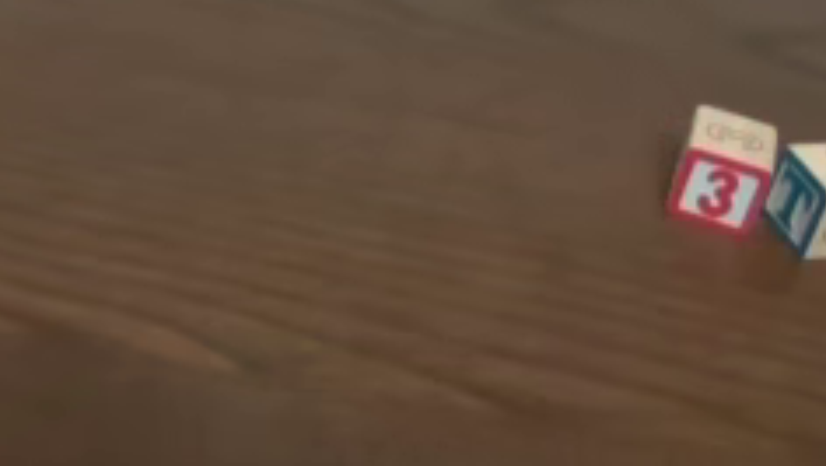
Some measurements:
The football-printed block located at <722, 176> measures 0.03 meters across.
